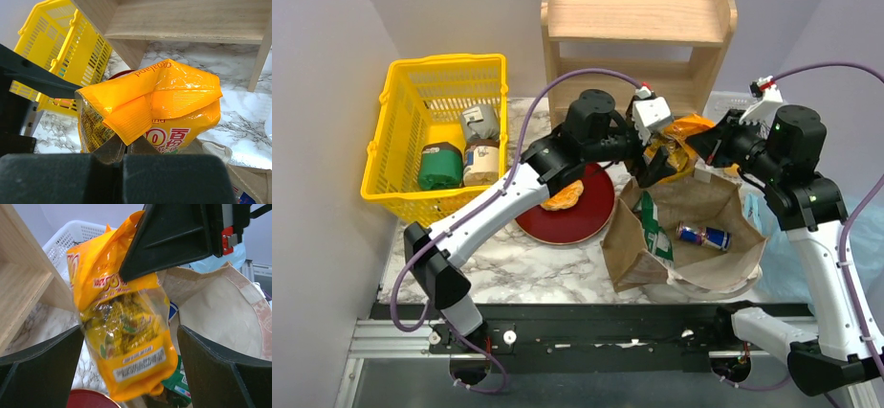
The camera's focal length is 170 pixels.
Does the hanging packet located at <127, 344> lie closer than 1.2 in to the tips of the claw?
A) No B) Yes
B) Yes
